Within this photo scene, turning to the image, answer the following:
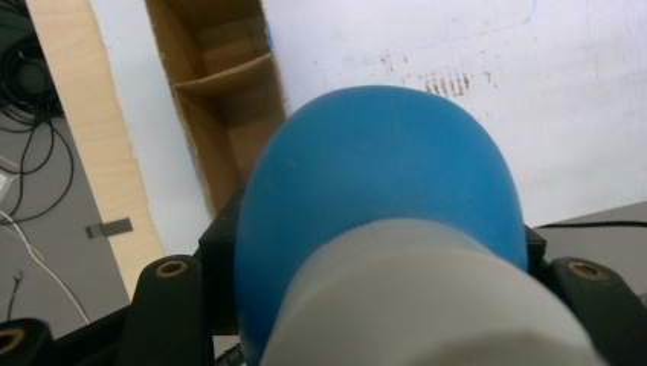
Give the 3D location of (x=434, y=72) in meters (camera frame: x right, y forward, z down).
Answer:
(0.160, 0.477, -0.161)

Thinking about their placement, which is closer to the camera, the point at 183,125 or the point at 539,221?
the point at 183,125

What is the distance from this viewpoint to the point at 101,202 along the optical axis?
495 millimetres

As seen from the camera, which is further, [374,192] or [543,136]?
[543,136]

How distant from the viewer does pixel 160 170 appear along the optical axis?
48.2 centimetres

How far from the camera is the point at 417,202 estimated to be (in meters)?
0.078

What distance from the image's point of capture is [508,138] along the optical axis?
19.39 inches

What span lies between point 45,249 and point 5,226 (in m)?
0.143

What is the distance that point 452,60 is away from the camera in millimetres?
476

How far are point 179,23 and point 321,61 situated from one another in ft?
0.612

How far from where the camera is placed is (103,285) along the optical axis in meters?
1.157

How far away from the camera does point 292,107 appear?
475 millimetres

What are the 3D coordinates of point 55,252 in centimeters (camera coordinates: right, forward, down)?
(-92.7, 113.7, 23.7)

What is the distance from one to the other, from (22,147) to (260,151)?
1.089 m

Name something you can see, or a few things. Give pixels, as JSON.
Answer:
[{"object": "cardboard divider", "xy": [222, 72]}]

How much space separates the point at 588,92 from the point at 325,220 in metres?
0.588

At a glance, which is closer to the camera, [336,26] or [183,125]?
[183,125]

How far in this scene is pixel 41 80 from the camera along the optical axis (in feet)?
3.411
